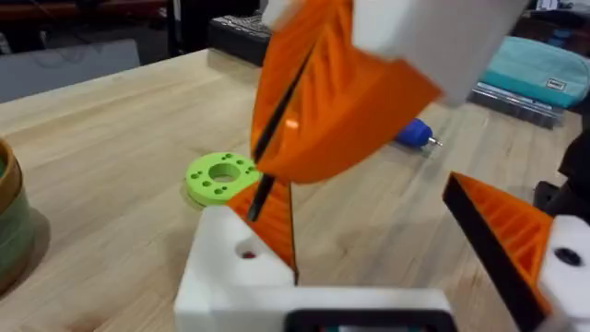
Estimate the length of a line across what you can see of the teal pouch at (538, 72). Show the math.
Actual span: about 11.7 cm
Endpoints: (530, 97), (548, 44)
Span in the image = sqrt((548 - 530)^2 + (97 - 44)^2) = 56 px
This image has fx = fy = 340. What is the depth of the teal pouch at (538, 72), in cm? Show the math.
Depth = focal length * actual span / span in the image = 340 * 11.7 / 56 = 71.0 cm
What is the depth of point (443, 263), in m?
0.367
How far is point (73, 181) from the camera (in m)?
0.389
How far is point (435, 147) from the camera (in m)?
0.563
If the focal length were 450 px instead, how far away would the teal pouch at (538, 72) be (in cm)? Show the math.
Depth = focal length * actual span / span in the image = 450 * 11.7 / 56 = 94.0 cm
